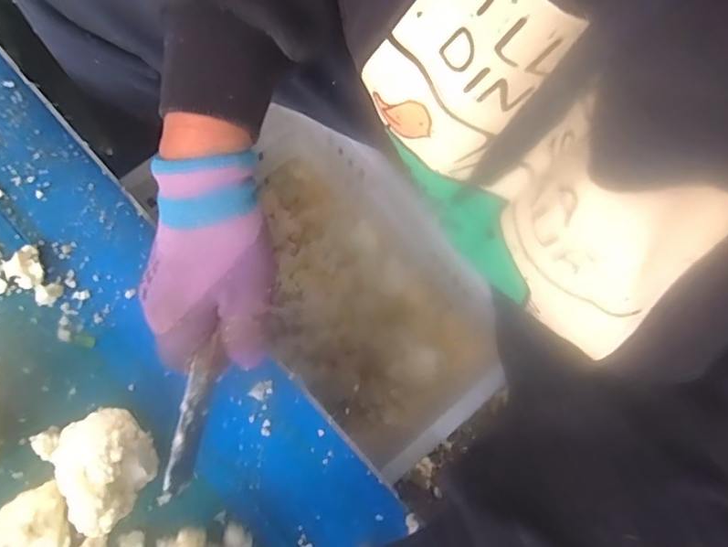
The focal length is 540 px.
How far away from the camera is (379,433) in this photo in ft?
2.035

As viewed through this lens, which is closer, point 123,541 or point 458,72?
point 458,72

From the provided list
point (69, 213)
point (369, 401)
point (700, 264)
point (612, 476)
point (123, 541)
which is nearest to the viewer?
point (700, 264)

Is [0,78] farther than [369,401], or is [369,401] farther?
[369,401]

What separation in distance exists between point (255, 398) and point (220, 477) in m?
0.057

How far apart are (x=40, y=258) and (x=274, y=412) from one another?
0.642 ft

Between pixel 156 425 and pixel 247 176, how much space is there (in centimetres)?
19.3

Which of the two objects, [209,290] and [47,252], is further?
[47,252]

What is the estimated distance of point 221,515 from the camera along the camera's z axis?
14.11 inches

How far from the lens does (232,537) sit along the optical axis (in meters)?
0.339

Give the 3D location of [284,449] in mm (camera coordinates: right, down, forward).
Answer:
(-55, 121, 372)

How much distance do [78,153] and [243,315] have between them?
0.708ft

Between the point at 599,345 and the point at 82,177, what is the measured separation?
353mm

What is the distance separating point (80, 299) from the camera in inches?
14.39

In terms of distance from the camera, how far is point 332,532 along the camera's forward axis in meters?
0.366

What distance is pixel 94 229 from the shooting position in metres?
0.378

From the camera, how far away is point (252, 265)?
10.90 inches

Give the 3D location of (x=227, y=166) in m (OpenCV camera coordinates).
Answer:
(-0.066, -0.051, 0.259)

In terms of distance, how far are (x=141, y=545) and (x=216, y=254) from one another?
0.686 ft

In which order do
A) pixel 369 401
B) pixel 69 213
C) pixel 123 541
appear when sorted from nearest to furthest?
pixel 123 541
pixel 69 213
pixel 369 401

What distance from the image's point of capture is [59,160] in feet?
1.258

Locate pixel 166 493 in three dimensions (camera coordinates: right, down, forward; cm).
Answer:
(-13.2, 14.7, 35.4)

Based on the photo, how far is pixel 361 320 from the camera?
0.607 meters
